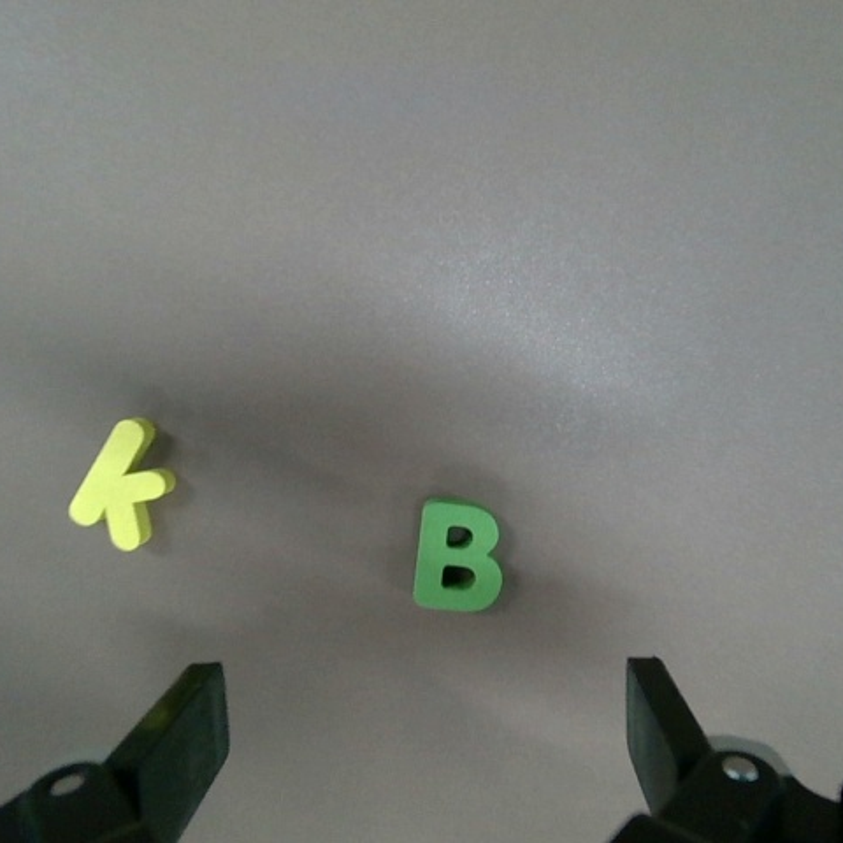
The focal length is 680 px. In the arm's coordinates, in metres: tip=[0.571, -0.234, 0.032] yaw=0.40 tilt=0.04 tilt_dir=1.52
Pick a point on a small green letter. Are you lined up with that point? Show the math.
Small green letter: pixel (459, 578)
Where the gripper would land: (432, 615)
Offset right in the image ≈ 0.009 m
Offset up in the image ≈ 0.013 m
Image right, in the arm's axes = (cos(yaw), sin(yaw)) = (cos(0.40), sin(0.40)) = (0.921, 0.389)
Image up, in the arm's axes = (-sin(yaw), cos(yaw)) = (-0.389, 0.921)
Move = offset right * image right + offset up * image up = 0.009 * (0.921, 0.389) + 0.013 * (-0.389, 0.921) = (0.003, 0.015) m
Goal = tip + move = (0.571, -0.234) + (0.003, 0.015) = (0.574, -0.219) m
Length of the move = sqrt(0.003^2 + 0.015^2) = 0.015 m
Lined up (within 0.02 m)? 0.015 < 0.02, so yes
